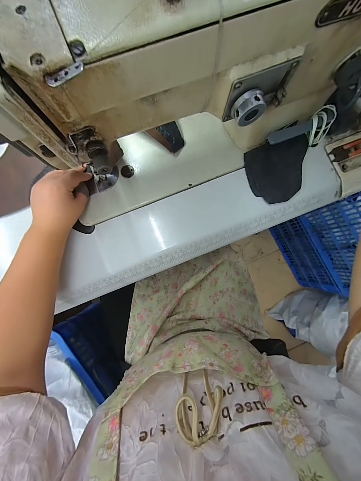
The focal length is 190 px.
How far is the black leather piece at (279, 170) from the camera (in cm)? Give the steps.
Edge pixels: (275, 144), (275, 203)
Real size ≈ 11.0 cm
Size in the image = 203 − 144 = 59 px
Distance = focal length × real size / size in the image = 190 × 11.0 / 59 = 35.4 cm
